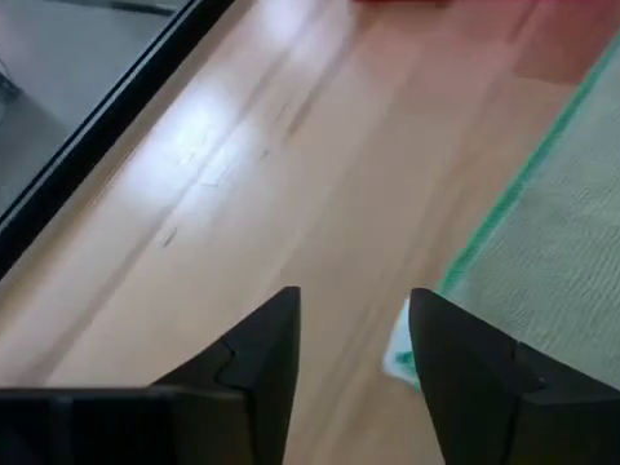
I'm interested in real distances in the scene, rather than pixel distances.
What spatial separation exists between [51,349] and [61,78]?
98.40 inches

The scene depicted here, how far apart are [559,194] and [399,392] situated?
102 mm

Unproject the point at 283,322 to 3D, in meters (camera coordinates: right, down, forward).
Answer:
(-0.005, 0.017, 0.081)

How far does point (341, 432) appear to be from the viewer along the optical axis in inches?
6.06

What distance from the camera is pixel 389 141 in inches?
8.37

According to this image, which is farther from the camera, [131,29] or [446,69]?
[131,29]

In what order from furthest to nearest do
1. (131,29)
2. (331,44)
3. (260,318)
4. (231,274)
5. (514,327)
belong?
(131,29) → (331,44) → (231,274) → (514,327) → (260,318)

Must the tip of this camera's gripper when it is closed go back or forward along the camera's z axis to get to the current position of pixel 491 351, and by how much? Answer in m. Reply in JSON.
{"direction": "back", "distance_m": 0.040}

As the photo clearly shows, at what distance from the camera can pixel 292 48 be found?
0.925 ft

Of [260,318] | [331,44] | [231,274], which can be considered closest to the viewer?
[260,318]

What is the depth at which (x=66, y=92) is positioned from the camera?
215.2 cm

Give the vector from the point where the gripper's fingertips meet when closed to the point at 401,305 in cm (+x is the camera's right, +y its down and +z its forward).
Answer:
(2.3, 1.0, 6.0)

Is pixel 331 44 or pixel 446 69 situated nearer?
pixel 446 69

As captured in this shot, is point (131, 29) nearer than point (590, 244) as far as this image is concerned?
No

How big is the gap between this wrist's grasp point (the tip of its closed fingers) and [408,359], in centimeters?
6.1

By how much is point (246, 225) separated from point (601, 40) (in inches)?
7.70

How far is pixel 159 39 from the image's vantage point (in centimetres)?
32.3

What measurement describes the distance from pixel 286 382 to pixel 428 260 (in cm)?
10.7

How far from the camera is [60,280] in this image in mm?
253

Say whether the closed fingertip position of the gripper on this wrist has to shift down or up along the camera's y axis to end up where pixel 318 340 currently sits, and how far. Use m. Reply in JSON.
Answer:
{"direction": "down", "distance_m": 0.025}

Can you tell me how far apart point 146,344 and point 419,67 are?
0.20 m

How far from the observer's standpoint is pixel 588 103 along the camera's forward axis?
18.0cm

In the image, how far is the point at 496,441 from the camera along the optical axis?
0.06 m

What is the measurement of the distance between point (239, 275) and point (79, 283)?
0.352 feet

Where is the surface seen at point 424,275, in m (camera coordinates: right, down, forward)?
(0.047, 0.018, 0.171)

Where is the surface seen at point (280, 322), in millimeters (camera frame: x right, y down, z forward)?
(-6, 17, 81)

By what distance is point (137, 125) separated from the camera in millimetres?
305
